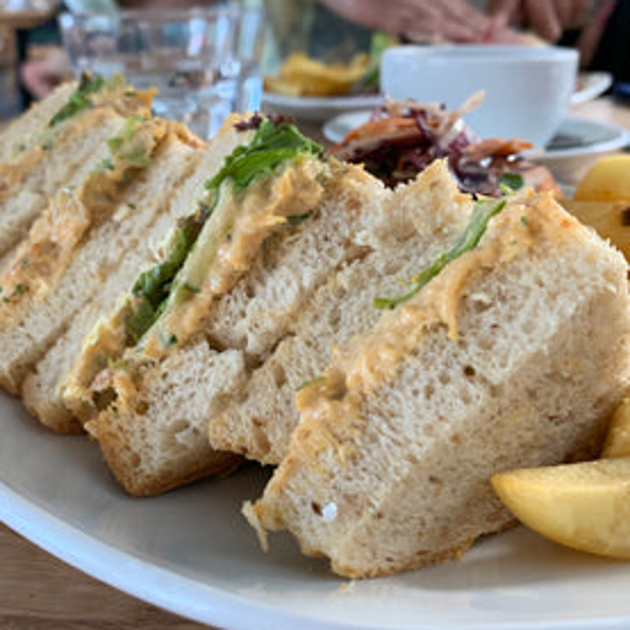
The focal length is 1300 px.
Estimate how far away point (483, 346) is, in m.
0.387
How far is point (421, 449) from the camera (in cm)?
38.3
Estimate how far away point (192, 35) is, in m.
0.857
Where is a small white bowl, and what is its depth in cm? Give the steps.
Position in the image: (492, 73)
Edge pixels: (380, 67), (569, 98)
Apparent size = √((569 − 380)² + (98 − 67)²) = 192 px
Physical size ≈ 10.5 cm
Depth = focal length × physical size / apparent size = 1300 × 10.5 / 192 = 71.1 cm
